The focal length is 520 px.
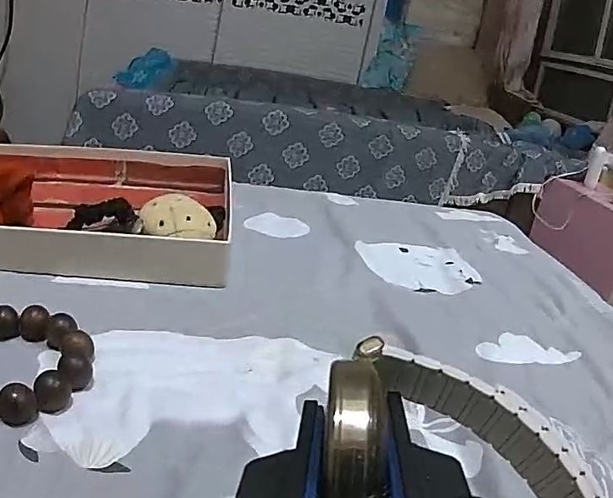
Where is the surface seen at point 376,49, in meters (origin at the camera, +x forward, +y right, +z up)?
(3.478, 0.468, 1.404)

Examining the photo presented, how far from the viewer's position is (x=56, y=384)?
0.221 metres

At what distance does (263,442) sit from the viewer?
0.741 ft

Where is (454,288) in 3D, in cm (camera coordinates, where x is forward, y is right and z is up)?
(41.2, 12.0, -3.2)

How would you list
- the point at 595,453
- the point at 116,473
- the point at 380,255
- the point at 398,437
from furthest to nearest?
the point at 380,255
the point at 595,453
the point at 116,473
the point at 398,437

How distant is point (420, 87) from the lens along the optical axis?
11.704 ft

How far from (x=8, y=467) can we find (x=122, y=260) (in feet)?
0.605

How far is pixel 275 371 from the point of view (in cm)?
28.0

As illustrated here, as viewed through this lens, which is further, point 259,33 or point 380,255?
point 259,33

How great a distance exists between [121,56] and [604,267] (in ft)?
10.112

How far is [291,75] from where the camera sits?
3.422 m

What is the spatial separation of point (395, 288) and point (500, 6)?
12.314 ft

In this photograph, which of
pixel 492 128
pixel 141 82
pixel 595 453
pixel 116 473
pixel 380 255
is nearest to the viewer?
pixel 116 473

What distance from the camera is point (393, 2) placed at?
3.426 m

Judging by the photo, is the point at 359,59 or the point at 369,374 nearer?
the point at 369,374

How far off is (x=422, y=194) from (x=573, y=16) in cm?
230.3

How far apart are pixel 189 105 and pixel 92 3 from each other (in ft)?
7.263

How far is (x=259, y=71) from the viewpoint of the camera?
3304 millimetres

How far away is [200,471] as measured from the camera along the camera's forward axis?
20.4 cm

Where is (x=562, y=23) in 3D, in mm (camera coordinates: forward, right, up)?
(3065, 1722, 1589)

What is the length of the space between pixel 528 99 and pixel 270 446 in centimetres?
343.8

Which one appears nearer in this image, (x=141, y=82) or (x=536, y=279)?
(x=536, y=279)

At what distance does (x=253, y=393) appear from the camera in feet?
0.852
